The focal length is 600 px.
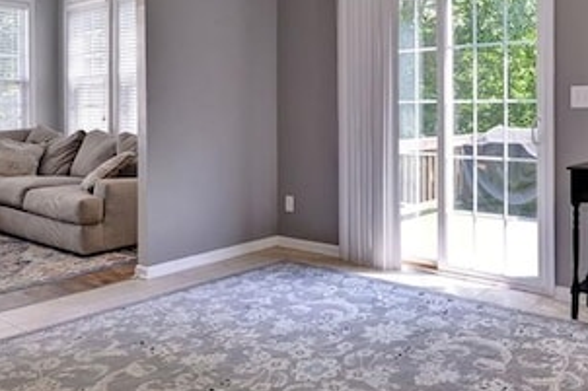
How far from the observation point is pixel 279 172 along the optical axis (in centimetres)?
498

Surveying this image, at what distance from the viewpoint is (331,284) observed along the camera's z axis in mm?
3828

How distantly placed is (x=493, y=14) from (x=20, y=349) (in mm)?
3060

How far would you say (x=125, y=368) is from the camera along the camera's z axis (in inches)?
110

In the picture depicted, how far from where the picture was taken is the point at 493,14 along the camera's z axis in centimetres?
348

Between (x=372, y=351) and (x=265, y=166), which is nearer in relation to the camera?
(x=372, y=351)

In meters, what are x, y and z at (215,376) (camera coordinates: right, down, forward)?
(-0.30, 0.73, 2.64)

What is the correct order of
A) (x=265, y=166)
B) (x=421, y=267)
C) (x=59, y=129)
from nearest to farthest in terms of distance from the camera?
(x=421, y=267) < (x=265, y=166) < (x=59, y=129)

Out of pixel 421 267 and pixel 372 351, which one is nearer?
pixel 372 351

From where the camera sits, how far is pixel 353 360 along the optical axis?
269 centimetres

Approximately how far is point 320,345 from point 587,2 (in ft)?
7.54

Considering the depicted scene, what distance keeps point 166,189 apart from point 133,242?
104cm

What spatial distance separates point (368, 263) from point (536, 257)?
121 centimetres

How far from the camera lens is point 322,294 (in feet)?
12.0

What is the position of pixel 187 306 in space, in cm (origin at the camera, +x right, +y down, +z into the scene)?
(-55, 60, 356)

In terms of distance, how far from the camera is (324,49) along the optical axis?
4508 millimetres

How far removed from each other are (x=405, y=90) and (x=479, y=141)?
680 mm

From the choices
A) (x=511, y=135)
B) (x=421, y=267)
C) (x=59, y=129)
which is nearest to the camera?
(x=511, y=135)

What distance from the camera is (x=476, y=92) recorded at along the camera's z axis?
143 inches

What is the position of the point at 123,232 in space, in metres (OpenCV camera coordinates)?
(-1.28, 0.26, 5.05)

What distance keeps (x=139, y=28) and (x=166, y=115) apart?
60cm

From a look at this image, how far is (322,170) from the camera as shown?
4.65 m

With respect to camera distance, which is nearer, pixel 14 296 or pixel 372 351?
pixel 372 351
